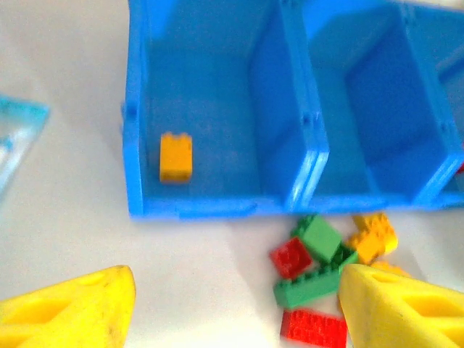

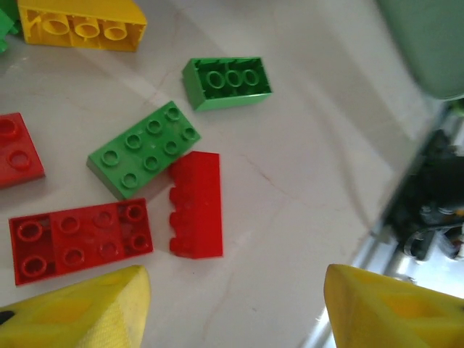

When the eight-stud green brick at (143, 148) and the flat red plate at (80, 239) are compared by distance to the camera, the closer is the flat red plate.
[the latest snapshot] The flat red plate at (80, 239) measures 3.0 centimeters across.
